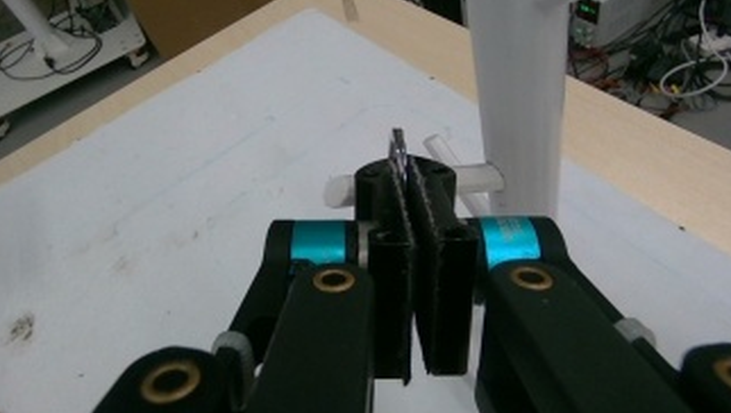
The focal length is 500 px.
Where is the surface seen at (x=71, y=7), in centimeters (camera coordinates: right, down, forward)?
(-115.8, -78.2, 185.7)

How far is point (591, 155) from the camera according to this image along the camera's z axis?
31.0 centimetres

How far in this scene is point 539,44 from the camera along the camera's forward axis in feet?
0.32

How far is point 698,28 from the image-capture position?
1.26 meters

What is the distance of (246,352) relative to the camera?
0.231 ft

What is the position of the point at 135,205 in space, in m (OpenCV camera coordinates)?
(-0.175, -0.001, 0.368)

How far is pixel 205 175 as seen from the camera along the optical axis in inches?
14.54

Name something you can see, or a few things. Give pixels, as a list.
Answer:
- small metal key ring (398,155)

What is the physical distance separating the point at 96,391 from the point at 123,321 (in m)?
0.04

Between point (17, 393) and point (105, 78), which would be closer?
point (17, 393)

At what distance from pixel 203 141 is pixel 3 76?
1.94m

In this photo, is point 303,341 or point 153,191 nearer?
point 303,341

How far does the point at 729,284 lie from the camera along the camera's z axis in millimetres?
232

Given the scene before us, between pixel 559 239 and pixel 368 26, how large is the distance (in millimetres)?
421

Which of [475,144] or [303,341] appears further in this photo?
[475,144]

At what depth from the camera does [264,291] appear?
8.2 cm

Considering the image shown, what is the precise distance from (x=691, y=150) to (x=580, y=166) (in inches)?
2.71

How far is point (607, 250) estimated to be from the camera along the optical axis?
255 mm
